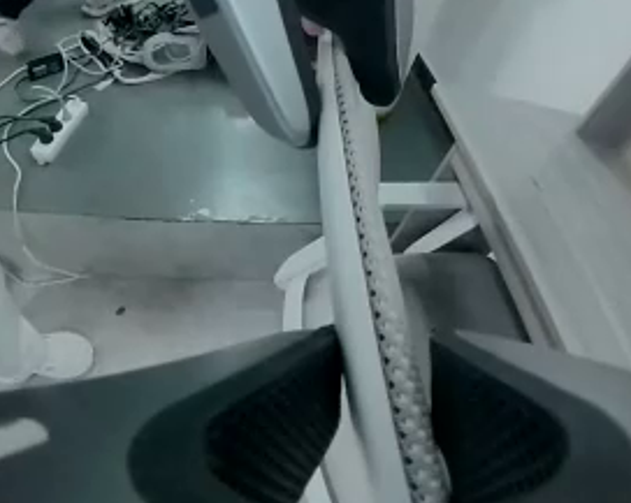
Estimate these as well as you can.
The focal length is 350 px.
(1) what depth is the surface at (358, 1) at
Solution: 12.4 cm
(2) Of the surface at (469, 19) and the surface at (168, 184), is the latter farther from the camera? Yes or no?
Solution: no
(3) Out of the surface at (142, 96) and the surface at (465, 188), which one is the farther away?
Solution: the surface at (142, 96)
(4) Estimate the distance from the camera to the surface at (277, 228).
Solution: 83.6 cm
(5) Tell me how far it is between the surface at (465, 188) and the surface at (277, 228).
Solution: 46.3 cm
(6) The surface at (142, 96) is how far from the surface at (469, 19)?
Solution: 109.2 cm
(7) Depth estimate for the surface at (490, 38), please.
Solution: 86.6 cm
